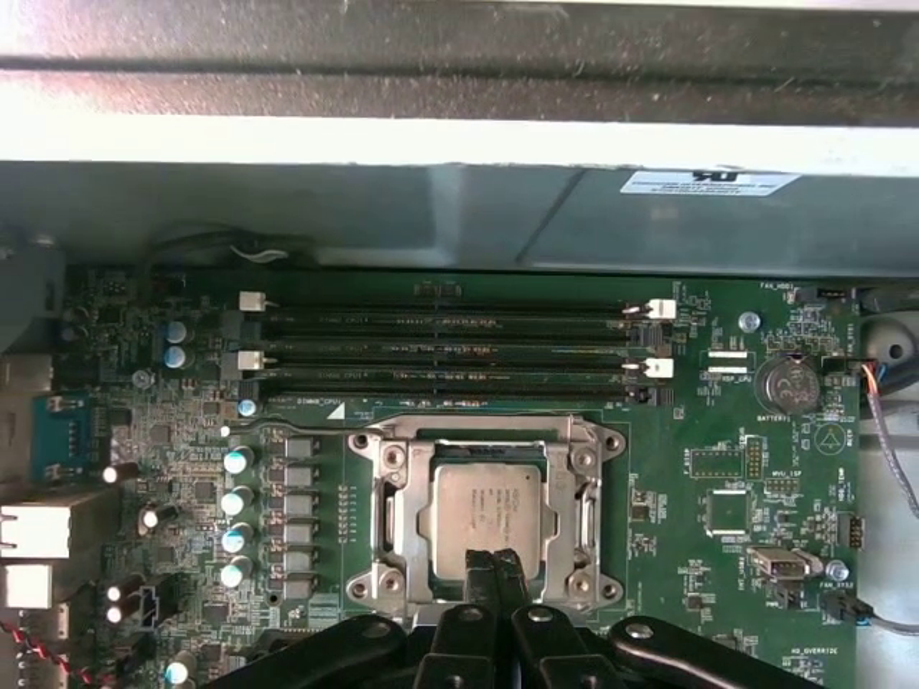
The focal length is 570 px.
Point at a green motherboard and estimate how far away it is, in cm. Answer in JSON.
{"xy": [720, 475], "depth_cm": 21.5}
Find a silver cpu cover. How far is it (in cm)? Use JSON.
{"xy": [391, 490], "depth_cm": 20.8}
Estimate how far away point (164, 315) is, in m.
0.211
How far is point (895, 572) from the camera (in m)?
0.230
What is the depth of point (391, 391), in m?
0.211
